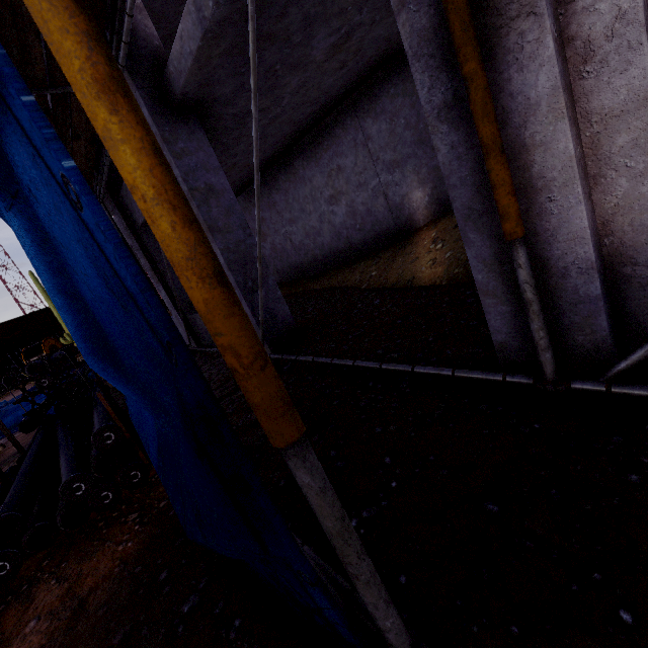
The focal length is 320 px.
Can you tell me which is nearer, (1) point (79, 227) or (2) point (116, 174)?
(1) point (79, 227)

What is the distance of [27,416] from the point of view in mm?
4832

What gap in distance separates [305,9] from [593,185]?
3596 millimetres

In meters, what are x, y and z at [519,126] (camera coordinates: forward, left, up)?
(1.53, -0.92, 0.93)

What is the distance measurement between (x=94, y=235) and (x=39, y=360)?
18.7ft

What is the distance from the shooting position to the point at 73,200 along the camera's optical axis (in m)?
0.68

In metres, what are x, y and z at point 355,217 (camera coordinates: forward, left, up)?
(7.93, -0.78, 2.61)

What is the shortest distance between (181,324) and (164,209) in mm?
8221

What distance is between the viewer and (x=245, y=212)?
11328 millimetres

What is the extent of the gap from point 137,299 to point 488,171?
1586 millimetres

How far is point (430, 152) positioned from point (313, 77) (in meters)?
2.41

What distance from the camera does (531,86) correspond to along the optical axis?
4.71 ft

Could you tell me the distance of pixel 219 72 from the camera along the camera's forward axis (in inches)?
151

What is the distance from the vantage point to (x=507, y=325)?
205 cm

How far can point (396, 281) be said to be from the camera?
5660 mm

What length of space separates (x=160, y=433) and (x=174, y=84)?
4037mm

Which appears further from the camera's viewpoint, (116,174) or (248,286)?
(116,174)

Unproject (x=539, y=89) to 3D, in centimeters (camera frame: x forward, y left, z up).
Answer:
(142, -94, 103)

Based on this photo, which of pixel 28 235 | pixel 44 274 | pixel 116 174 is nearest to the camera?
pixel 28 235

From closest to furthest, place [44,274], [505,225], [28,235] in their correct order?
[28,235], [44,274], [505,225]

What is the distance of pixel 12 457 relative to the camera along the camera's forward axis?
5785 millimetres

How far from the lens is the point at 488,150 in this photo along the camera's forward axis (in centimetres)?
148

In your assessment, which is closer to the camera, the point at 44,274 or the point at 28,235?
the point at 28,235
